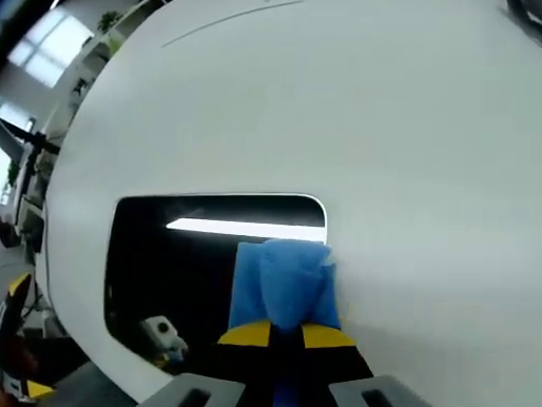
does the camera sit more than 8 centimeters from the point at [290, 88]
yes

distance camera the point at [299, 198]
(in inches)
5.7 inches

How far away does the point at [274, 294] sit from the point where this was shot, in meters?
0.099 meters

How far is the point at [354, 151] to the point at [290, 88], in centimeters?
8.8 centimeters

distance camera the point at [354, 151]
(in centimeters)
14.7 centimeters

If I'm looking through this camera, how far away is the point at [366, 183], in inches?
5.4 inches

